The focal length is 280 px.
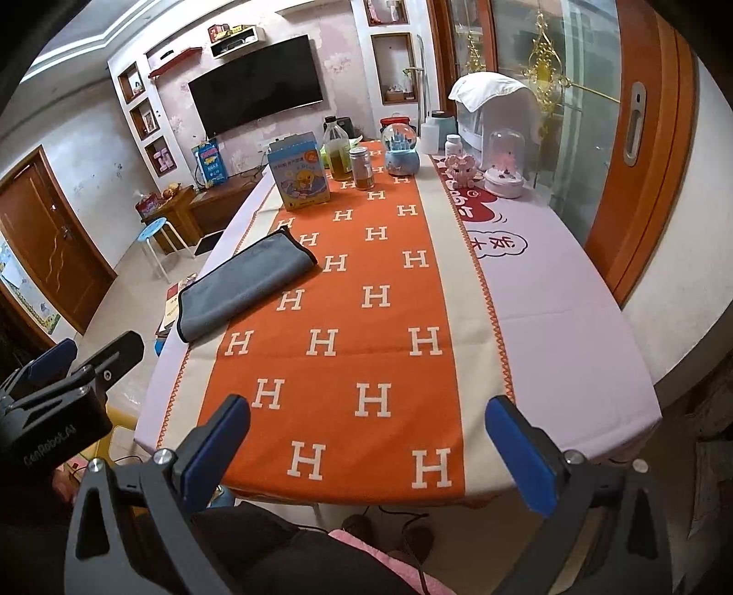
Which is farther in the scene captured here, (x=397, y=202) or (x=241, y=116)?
(x=241, y=116)

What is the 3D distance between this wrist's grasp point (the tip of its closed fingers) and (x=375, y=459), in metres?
0.21

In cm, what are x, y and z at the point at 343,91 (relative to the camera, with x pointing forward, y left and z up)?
(170.8, 19.0, 179.2)

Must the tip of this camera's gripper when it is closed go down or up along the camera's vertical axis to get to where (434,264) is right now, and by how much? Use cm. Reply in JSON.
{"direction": "up", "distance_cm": 12.5}

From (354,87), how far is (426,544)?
9.126ft

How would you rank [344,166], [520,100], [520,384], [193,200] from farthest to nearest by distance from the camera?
[193,200] > [344,166] > [520,100] > [520,384]

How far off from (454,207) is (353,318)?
1.216ft

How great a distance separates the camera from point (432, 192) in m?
0.65

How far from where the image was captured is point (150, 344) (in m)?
1.56

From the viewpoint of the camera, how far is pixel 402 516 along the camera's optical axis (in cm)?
81.2

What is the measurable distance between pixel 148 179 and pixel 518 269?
3.42m

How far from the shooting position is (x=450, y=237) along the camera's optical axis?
1.705 ft

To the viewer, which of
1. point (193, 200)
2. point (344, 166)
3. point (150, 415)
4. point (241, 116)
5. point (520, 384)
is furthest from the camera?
point (193, 200)

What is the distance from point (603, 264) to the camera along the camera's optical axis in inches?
16.15

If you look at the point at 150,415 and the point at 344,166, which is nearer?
the point at 150,415

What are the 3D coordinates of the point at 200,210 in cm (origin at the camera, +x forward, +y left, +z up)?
(213.2, 154.7, 96.7)

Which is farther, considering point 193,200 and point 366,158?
point 193,200

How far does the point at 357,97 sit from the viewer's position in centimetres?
174.7

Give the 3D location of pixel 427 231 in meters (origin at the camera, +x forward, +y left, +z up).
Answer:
(0.543, -0.122, 0.169)

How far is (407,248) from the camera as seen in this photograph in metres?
0.52

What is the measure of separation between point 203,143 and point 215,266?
2277 mm

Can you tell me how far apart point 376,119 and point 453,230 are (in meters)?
1.92

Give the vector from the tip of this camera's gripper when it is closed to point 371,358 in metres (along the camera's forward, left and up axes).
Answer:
(0.252, -0.004, -0.023)

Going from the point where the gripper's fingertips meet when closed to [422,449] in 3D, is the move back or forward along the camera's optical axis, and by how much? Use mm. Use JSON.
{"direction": "forward", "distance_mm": 163}

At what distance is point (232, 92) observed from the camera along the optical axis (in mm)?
1558

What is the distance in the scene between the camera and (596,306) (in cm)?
36.6

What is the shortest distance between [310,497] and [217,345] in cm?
30.2
